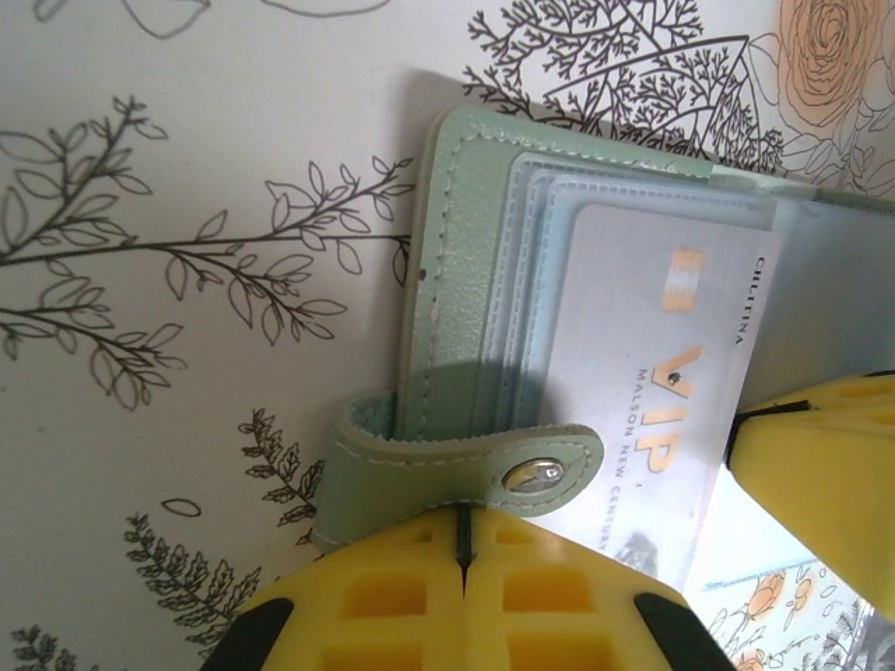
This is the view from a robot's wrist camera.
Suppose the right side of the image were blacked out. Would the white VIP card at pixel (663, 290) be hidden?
yes
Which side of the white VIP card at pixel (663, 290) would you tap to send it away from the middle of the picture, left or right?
left
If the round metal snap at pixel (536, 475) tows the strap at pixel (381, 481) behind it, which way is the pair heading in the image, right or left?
right
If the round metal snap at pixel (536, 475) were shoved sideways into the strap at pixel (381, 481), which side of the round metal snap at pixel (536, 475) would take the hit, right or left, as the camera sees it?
left
